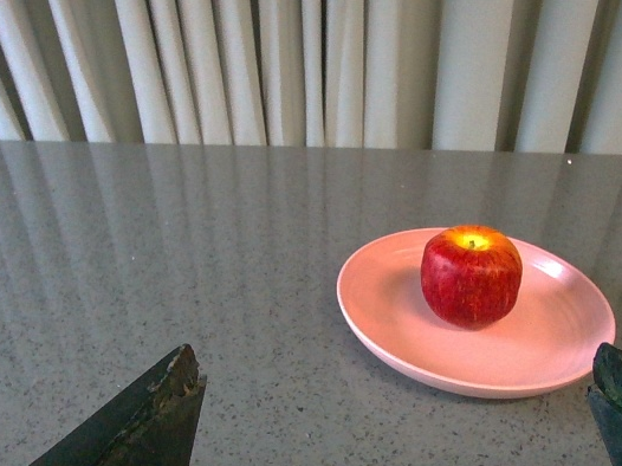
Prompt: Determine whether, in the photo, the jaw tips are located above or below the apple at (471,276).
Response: Below.

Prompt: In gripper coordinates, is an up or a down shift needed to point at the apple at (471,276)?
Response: down

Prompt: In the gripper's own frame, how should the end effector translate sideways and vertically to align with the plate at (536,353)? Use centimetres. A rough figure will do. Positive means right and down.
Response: (12, 15)

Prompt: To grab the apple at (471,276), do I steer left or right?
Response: right

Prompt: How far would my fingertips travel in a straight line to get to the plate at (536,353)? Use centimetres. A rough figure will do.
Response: 26

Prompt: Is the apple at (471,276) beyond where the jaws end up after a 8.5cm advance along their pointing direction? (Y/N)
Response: Y.

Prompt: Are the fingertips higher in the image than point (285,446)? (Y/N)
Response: Y.

